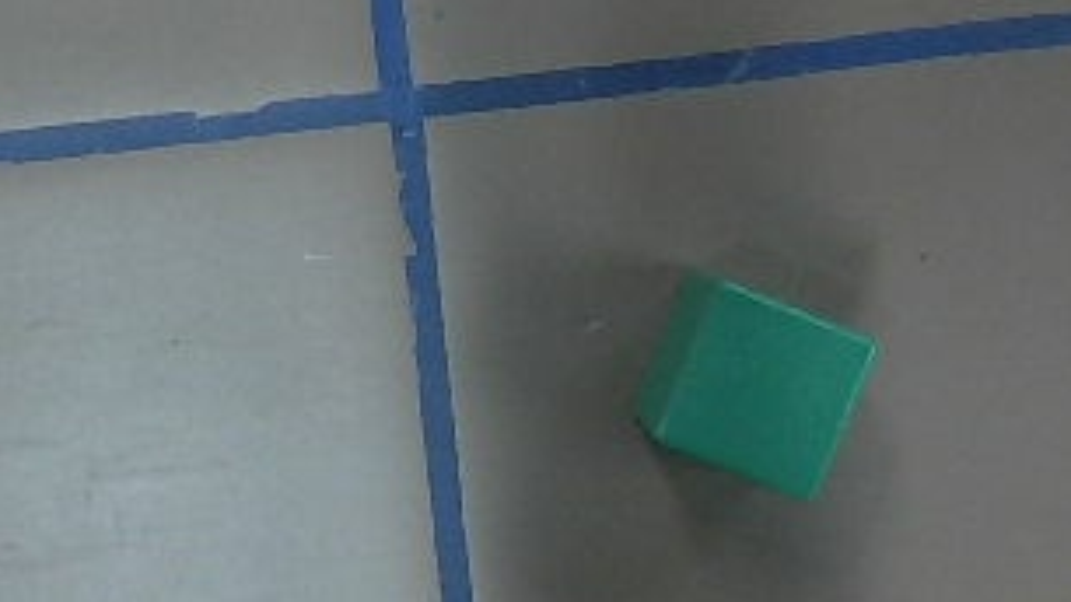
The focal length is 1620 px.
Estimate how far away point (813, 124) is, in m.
0.492
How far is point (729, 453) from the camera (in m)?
0.451
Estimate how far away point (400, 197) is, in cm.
49.5
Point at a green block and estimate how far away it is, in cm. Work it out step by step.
Pixel: (757, 383)
Edges: (722, 468), (785, 305)
Apparent size = √((785 − 722)² + (468 − 305)²) = 175 px
Physical size ≈ 4.8 cm
Distance from the camera = focal length × physical size / apparent size = 1620 × 4.8 / 175 = 44.4 cm
